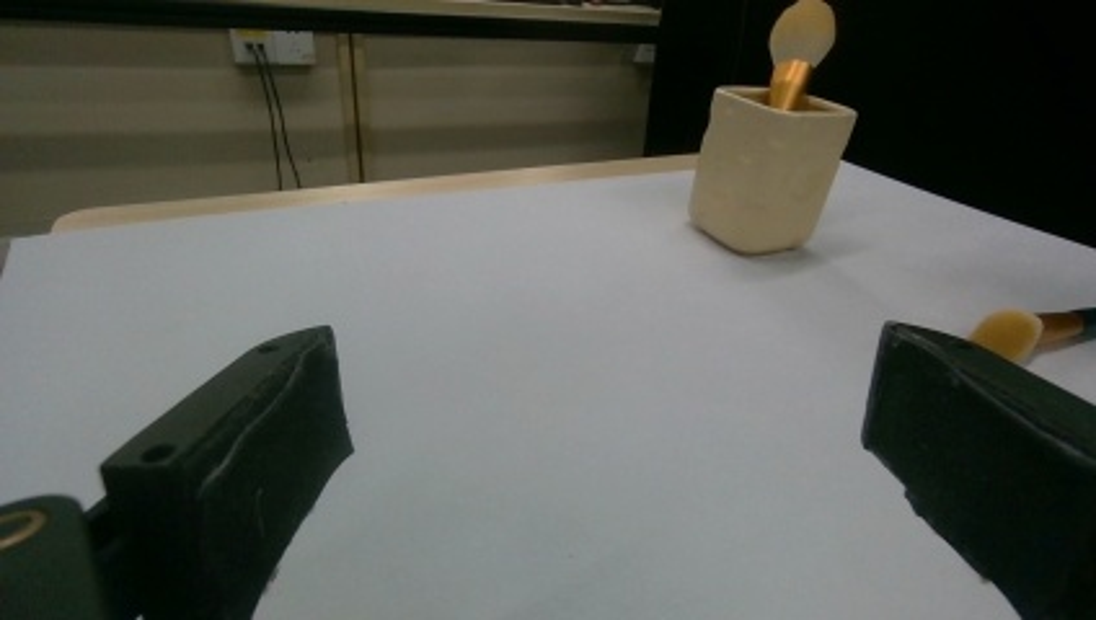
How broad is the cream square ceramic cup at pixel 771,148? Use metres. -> ~0.096 m
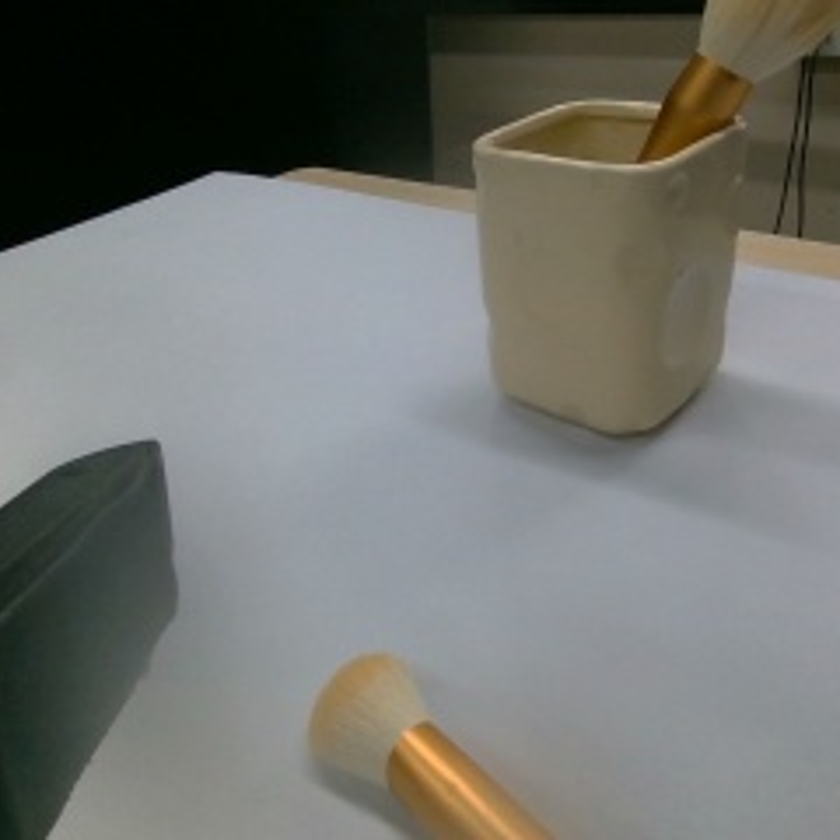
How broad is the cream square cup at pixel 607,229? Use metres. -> ~0.096 m
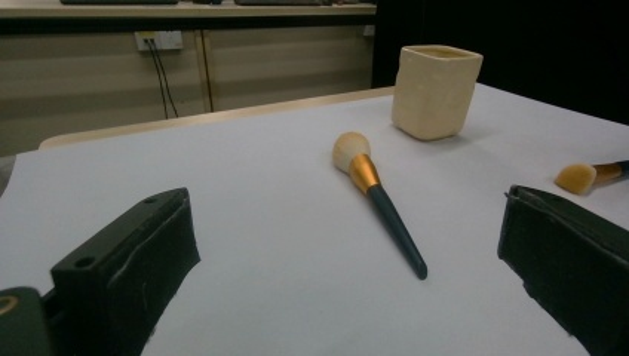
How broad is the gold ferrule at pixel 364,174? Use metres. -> ~0.026 m
